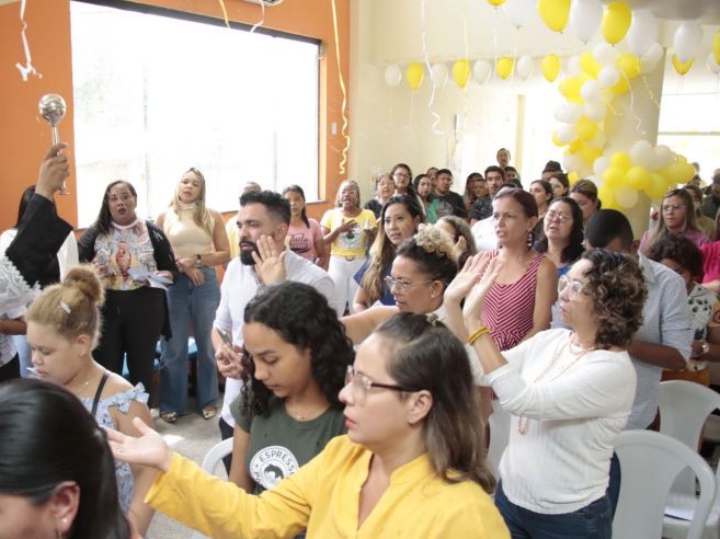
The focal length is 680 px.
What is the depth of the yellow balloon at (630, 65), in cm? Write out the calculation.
Edges: (629, 53), (629, 80)
Real span ≈ 24.7 cm
Span in the image = 80 - 53 = 27 px
Depth = focal length · real span / span in the image = 680 · 24.7 / 27 = 622.1 cm
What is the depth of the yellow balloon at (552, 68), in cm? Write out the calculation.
Edges: (550, 54), (550, 82)
Real span ≈ 30.3 cm
Span in the image = 82 - 54 = 28 px
Depth = focal length · real span / span in the image = 680 · 30.3 / 28 = 735.9 cm
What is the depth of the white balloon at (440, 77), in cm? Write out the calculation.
Edges: (439, 63), (439, 88)
Real span ≈ 29.9 cm
Span in the image = 88 - 63 = 25 px
Depth = focal length · real span / span in the image = 680 · 29.9 / 25 = 813.3 cm
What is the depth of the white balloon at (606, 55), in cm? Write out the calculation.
Edges: (593, 54), (616, 54)
Real span ≈ 21.4 cm
Span in the image = 616 - 593 = 23 px
Depth = focal length · real span / span in the image = 680 · 21.4 / 23 = 632.7 cm
